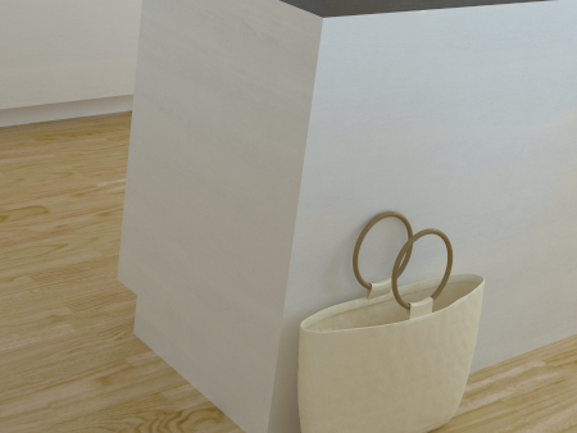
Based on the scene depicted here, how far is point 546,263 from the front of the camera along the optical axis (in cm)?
281

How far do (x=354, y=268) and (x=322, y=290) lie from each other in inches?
3.1

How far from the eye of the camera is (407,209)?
7.85ft

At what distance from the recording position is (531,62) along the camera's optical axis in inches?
97.5

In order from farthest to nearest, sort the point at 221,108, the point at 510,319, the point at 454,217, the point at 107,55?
the point at 107,55 > the point at 510,319 > the point at 454,217 > the point at 221,108

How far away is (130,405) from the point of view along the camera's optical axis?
247 centimetres

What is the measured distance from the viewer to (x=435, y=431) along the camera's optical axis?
254cm

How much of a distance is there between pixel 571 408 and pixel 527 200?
1.58 ft

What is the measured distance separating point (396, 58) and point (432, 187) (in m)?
0.34

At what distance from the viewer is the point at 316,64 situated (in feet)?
6.79

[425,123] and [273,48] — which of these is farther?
[425,123]

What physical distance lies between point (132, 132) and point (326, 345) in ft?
2.39

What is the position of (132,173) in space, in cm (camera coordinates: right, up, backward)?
(-36, 10, -263)

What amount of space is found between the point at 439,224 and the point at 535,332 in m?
0.57

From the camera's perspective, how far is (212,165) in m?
2.38

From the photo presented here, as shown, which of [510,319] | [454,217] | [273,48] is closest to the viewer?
[273,48]

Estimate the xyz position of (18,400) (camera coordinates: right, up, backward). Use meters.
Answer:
(-0.56, -0.38, -2.43)

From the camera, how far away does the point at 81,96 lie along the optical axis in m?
3.92

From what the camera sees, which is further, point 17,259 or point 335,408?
point 17,259

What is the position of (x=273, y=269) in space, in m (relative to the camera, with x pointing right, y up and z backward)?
(-0.03, -0.10, -2.27)

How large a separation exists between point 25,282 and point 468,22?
132 centimetres

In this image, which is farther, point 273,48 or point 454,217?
point 454,217

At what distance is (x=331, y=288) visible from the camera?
234cm
